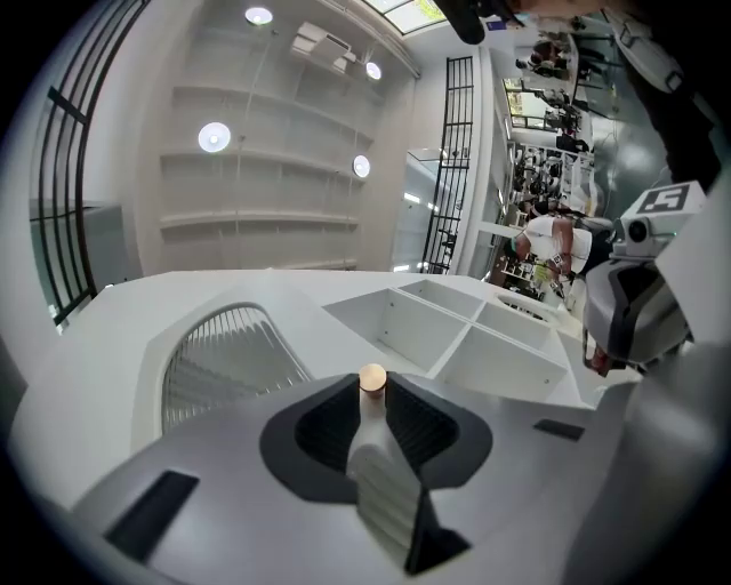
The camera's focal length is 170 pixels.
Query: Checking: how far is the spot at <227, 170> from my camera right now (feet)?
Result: 8.2
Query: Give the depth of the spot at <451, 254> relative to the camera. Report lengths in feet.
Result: 14.2
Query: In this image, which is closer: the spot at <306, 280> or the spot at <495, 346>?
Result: spot at <495, 346>
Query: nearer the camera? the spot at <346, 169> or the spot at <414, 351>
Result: spot at <414, 351>
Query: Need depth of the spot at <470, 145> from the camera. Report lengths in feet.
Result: 9.7
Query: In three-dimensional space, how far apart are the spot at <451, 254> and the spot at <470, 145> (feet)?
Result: 9.1
